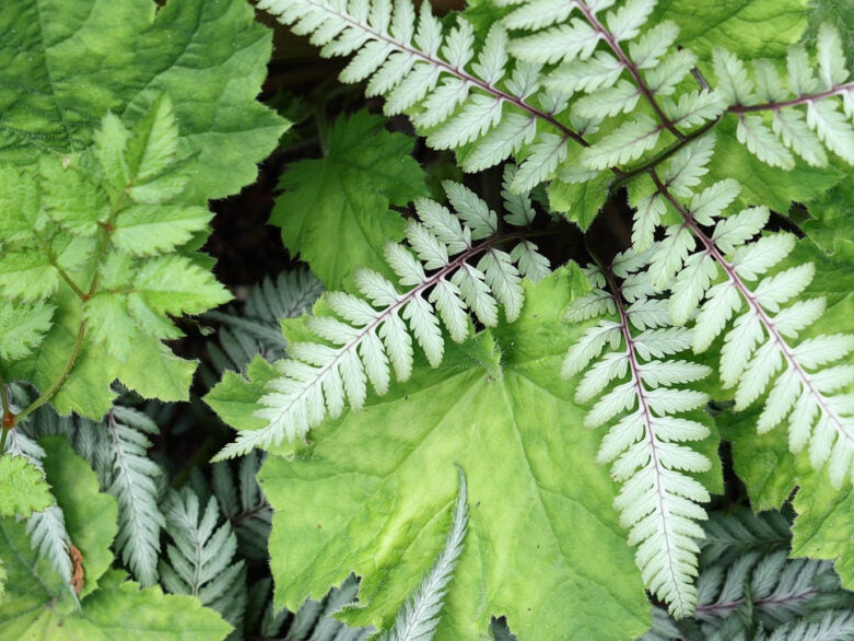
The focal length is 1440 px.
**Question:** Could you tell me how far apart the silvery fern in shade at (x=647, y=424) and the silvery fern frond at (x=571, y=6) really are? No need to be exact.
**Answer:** 0.12 m

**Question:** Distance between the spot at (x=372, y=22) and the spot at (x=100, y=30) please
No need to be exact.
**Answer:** 0.08 m

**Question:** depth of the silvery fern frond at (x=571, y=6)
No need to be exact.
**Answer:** 0.38 m

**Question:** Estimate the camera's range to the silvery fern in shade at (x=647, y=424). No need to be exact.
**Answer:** 0.41 m

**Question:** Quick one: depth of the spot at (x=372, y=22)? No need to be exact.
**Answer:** 0.39 m

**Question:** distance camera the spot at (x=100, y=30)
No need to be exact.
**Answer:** 0.41 m

